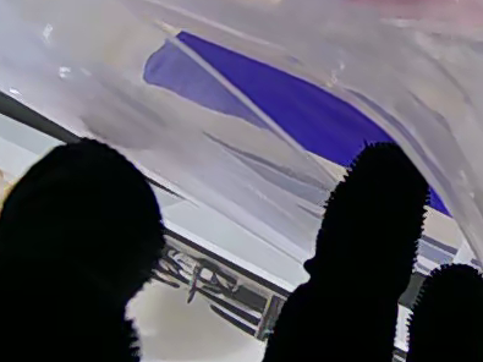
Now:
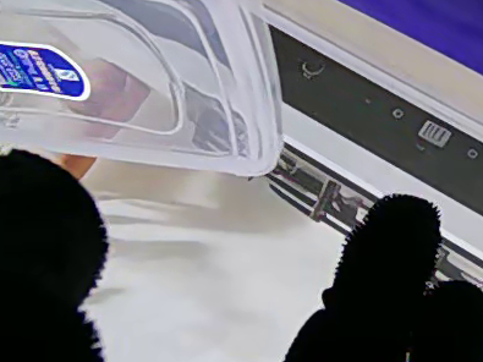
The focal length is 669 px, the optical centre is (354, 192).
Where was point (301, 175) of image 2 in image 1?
[243, 292]
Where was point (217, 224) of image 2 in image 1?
[155, 353]
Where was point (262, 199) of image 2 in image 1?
[204, 322]
